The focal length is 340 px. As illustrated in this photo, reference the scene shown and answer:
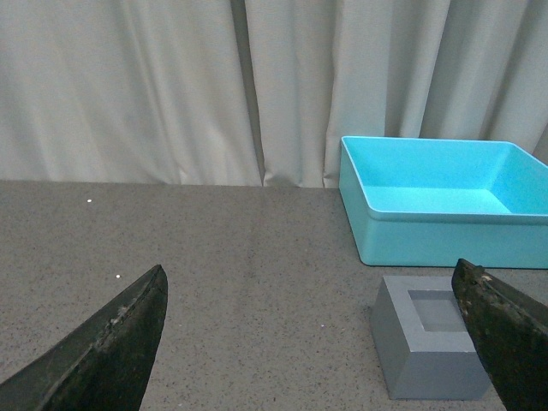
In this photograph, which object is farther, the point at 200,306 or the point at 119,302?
the point at 200,306

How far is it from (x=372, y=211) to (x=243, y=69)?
1.061 ft

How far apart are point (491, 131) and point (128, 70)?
26.65 inches

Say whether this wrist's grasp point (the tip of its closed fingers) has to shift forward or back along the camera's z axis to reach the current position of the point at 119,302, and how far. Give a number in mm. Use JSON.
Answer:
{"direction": "back", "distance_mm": 23}

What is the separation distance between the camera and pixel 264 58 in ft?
1.731

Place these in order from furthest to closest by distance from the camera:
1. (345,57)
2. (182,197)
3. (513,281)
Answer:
1. (182,197)
2. (345,57)
3. (513,281)

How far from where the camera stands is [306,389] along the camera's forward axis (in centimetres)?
33.8

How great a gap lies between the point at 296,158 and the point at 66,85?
0.415m

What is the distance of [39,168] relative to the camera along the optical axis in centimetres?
66.0

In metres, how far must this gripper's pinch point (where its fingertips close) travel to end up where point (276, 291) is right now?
0.354

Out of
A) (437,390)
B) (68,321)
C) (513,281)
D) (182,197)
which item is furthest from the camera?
(182,197)

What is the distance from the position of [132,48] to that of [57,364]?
0.597 meters

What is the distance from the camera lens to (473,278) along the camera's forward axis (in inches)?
3.54

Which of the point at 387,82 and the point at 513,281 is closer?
the point at 513,281

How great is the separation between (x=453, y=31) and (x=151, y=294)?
64.3 cm

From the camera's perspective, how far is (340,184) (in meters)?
0.648

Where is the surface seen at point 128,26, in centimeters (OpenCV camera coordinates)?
(-22.8, -28.8, 53.0)

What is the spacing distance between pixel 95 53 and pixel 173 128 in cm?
16.2

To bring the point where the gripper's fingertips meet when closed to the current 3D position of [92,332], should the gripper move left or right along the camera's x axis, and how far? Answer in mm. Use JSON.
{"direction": "left", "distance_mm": 48}

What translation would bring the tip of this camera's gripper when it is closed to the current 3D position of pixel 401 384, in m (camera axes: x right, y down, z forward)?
(0.109, 0.144, 0.215)

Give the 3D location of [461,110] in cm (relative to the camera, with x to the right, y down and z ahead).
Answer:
(33.5, -17.9, 60.5)

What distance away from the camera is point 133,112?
1.964 feet

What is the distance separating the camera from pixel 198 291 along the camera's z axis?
1.450ft

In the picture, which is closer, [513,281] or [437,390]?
[437,390]

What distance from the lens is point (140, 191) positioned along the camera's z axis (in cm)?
64.5

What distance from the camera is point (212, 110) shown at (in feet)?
1.962

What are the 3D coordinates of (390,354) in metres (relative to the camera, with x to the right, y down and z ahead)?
(0.116, 0.141, 0.334)
